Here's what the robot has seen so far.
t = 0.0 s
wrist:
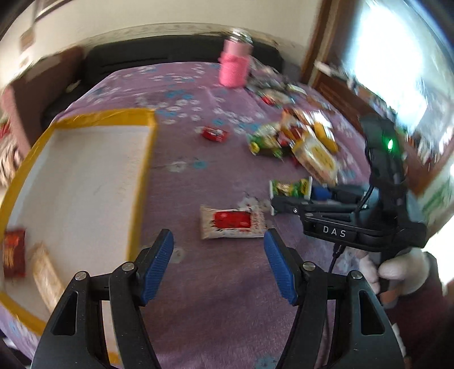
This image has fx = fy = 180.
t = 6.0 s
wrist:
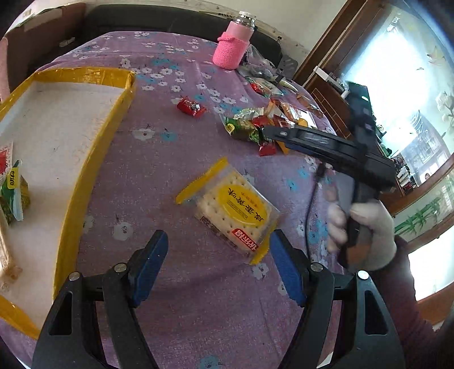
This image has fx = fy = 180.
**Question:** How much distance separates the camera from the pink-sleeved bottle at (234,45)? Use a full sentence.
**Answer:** From the viewpoint of this photo, the pink-sleeved bottle at (234,45) is 35cm away.

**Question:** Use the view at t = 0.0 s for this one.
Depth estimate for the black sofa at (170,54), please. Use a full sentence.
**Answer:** Seen from the camera, the black sofa at (170,54) lies at a depth of 110cm.

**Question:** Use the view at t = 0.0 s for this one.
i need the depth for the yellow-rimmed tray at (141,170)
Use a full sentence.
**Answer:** From the lens, the yellow-rimmed tray at (141,170) is about 17cm away.

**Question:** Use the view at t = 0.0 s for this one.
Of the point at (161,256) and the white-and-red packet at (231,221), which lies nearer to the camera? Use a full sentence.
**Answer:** Of the point at (161,256) and the white-and-red packet at (231,221), the lower depth value goes to the point at (161,256).

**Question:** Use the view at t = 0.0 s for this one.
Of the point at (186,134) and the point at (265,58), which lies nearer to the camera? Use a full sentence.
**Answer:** Of the point at (186,134) and the point at (265,58), the one in front from the camera's view is the point at (186,134).

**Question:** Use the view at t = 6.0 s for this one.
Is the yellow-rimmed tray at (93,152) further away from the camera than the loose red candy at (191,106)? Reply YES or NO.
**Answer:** NO

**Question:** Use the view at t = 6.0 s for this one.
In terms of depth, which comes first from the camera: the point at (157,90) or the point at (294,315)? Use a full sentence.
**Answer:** For the point at (157,90) versus the point at (294,315), closer to the camera is the point at (294,315).

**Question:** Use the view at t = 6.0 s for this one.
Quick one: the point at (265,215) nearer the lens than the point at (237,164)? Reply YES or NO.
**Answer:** YES

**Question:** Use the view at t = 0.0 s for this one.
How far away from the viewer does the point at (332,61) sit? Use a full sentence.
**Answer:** From where the picture was taken, the point at (332,61) is about 97cm away.

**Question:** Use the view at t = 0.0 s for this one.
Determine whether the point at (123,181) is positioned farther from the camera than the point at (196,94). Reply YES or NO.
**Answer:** NO

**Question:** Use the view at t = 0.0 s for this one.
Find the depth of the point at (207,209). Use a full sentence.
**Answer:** From where the picture was taken, the point at (207,209) is about 20cm away.

